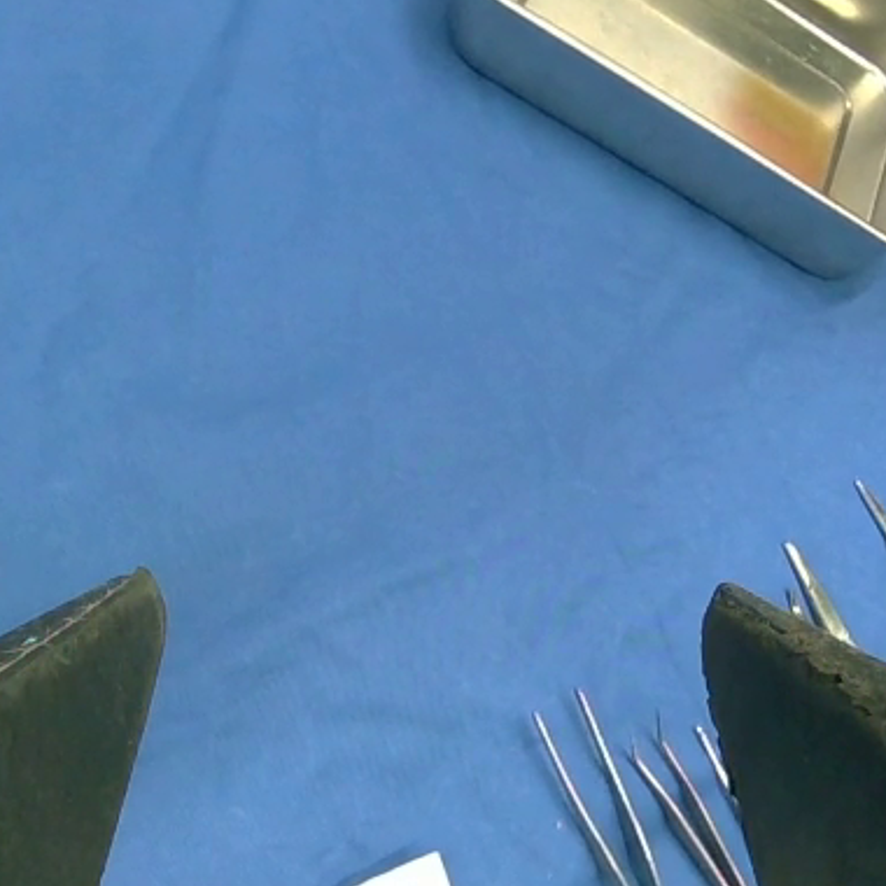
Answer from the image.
* **the blue cloth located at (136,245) left-right relation to gripper:** left
